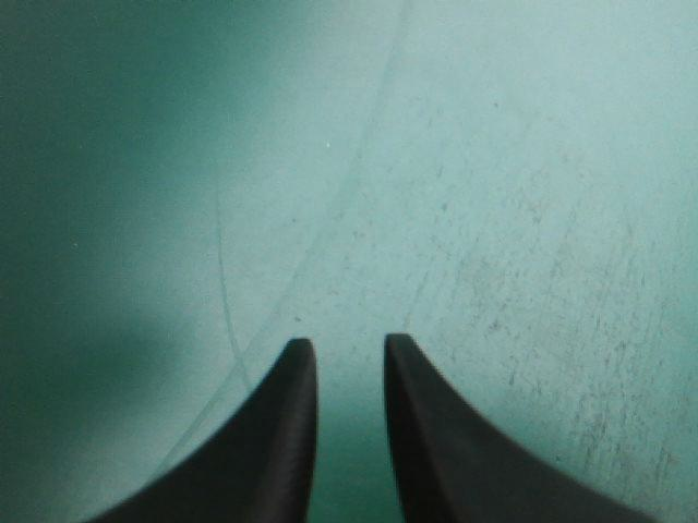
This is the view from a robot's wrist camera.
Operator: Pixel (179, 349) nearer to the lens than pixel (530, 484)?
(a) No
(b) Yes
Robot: a
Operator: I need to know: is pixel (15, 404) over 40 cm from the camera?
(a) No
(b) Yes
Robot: a
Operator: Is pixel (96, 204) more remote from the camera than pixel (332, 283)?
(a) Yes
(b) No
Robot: b
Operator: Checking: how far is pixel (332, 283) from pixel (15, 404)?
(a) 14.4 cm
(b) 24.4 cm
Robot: a
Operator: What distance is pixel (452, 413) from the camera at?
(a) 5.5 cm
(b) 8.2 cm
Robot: b
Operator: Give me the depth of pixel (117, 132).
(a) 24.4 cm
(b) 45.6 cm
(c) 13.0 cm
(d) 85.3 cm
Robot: a
